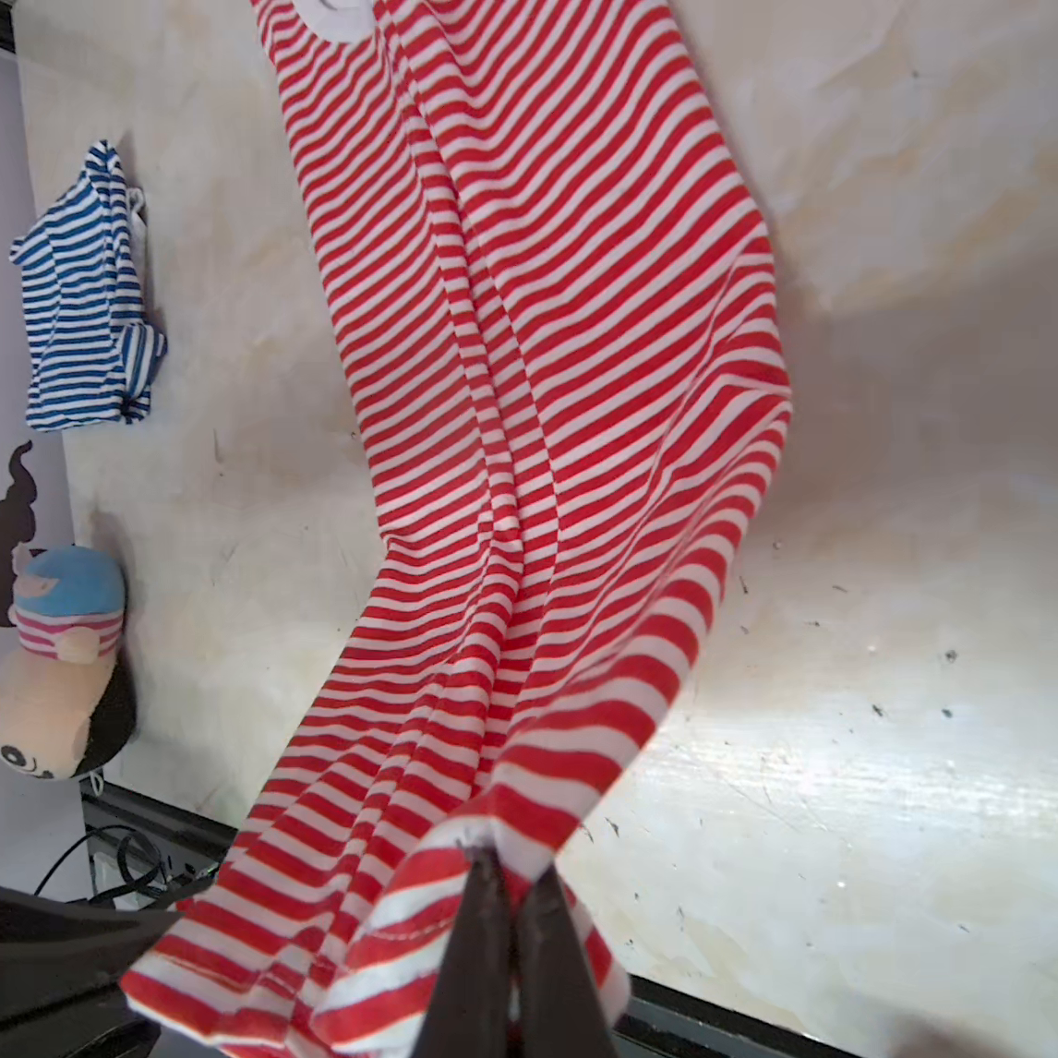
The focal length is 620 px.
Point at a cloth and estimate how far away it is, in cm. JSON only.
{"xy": [96, 348], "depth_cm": 48.3}
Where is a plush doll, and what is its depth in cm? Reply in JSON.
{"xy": [59, 709], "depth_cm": 47.1}
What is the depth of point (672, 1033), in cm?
23.9
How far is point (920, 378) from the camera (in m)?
0.176
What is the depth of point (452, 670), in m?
0.242
